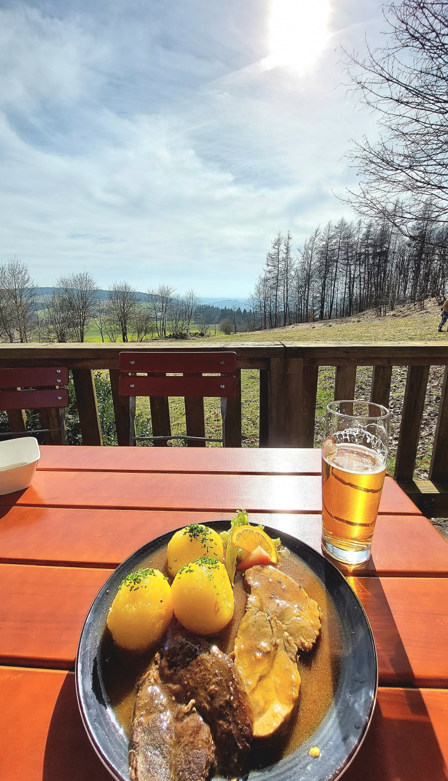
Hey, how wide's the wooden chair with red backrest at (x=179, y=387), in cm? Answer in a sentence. Edge to edge, the wooden chair with red backrest at (x=179, y=387) spans 42.8 centimeters.
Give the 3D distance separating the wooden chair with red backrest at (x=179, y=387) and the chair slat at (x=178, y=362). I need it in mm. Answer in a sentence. A straight line from the wooden chair with red backrest at (x=179, y=387) to the chair slat at (x=178, y=362) would be 94 millimeters long.
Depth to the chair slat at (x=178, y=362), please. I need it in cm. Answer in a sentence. From where the picture was taken, the chair slat at (x=178, y=362) is about 160.0 centimeters away.
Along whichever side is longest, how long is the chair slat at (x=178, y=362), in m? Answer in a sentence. The length of the chair slat at (x=178, y=362) is about 0.437 meters.
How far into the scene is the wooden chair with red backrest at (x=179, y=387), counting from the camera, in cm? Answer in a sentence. From the lens, the wooden chair with red backrest at (x=179, y=387) is about 158.7 centimeters away.
